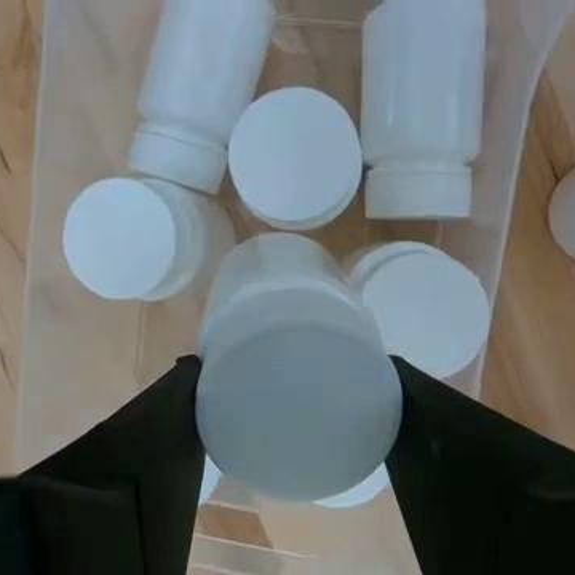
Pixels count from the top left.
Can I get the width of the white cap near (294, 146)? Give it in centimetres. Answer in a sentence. Edge to edge, the white cap near (294, 146) spans 3.5 cm.
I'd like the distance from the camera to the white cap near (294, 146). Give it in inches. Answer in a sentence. The distance between the lens and the white cap near (294, 146) is 5.5 in.
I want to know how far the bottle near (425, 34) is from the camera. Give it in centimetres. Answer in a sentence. The depth of the bottle near (425, 34) is 16.1 cm.
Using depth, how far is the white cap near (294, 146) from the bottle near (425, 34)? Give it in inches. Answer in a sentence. distance from the white cap near (294, 146) to the bottle near (425, 34) is roughly 2.5 in
